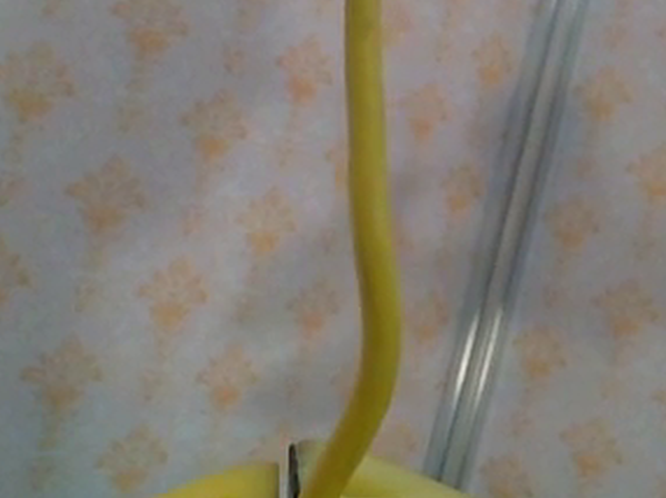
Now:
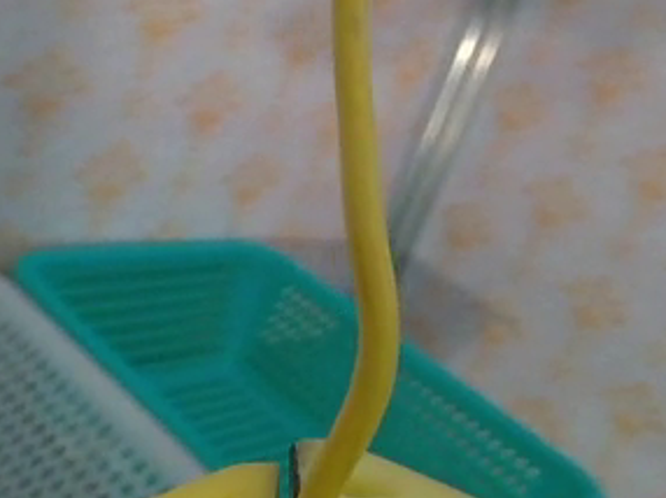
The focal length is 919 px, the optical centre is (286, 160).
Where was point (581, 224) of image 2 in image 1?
[623, 467]
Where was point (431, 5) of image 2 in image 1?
[439, 260]
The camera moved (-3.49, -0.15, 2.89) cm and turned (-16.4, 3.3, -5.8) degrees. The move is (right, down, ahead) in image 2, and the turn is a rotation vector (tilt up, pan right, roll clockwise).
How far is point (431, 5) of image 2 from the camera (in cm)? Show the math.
Same point in image 1: (439, 260)
Lens distortion: small
Corrected for the turn = (439, 260) rotated by (16.4, -3.3, 5.8) degrees = (388, 8)
Shift in x = 388 − 431 = -43 px
Pixels from centre = 388 − 286 = 102 px
Depth = (focal length × move right − pixels from centre × move ahead) ÷ shift = (919 × (-3.49) − 102 × 2.89) ÷ (-43) = (-3207.31 − 294.78) ÷ (-43) = -3502.09 ÷ (-43) = 81.4 cm
